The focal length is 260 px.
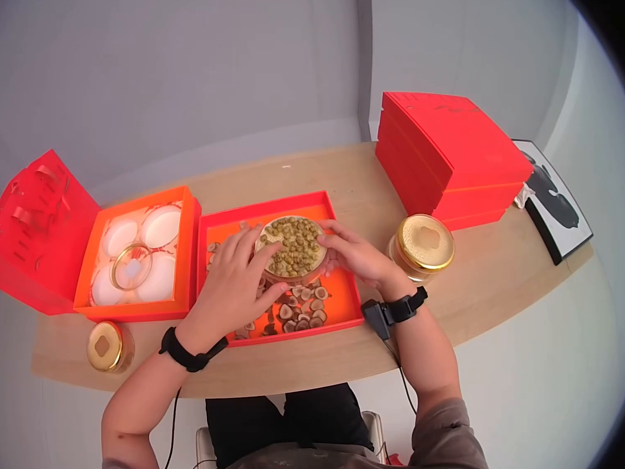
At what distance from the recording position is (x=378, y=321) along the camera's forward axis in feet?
1.264

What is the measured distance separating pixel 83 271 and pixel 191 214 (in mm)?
309

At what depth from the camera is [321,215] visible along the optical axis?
590mm

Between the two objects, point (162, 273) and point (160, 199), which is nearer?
point (162, 273)

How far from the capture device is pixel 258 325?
1.450 ft

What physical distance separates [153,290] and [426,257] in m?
0.529

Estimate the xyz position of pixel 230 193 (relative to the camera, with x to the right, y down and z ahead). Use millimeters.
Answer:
(-214, -108, 640)

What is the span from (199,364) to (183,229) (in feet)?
0.925

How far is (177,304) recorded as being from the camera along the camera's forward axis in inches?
15.11

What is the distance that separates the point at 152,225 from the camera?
52.6 centimetres

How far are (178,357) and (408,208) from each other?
54.2 centimetres

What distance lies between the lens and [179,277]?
41.1 centimetres

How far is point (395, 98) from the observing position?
0.503 metres

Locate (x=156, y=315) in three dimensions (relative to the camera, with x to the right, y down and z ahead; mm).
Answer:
(-276, 146, 378)

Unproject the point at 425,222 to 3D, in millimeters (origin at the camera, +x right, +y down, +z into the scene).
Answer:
(220, -24, 458)

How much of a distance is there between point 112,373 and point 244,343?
31.2 centimetres

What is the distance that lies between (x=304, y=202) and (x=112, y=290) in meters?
0.482

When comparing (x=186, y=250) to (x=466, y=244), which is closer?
(x=186, y=250)

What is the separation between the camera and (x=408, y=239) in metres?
0.437

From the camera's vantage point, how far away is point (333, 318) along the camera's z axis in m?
0.444
